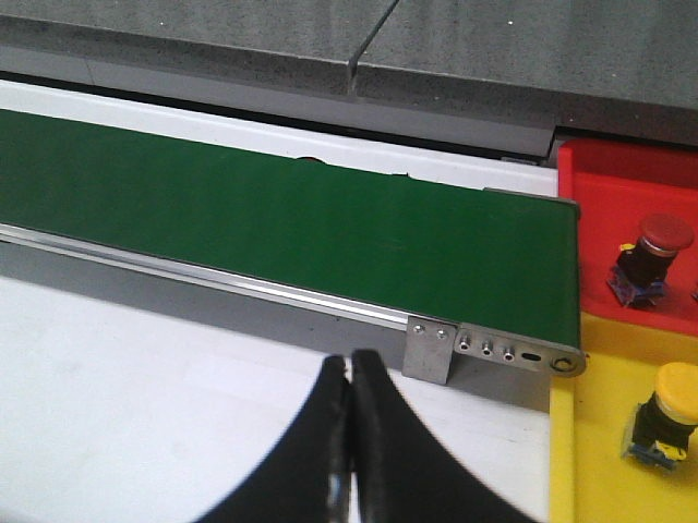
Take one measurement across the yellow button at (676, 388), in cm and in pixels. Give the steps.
Real span ≈ 3.4 cm
Opposite edges: (676, 362), (676, 421)
Apparent span = 421 − 362 = 59 px
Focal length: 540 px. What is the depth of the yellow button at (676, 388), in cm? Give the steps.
Depth = focal length × real span / apparent span = 540 × 3.4 / 59 = 31.1 cm
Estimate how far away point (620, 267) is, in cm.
44.4
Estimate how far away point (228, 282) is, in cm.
39.1
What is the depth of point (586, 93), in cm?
52.6
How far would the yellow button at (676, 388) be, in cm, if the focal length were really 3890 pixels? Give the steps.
Depth = focal length × real span / apparent span = 3890 × 3.4 / 59 = 224.2 cm
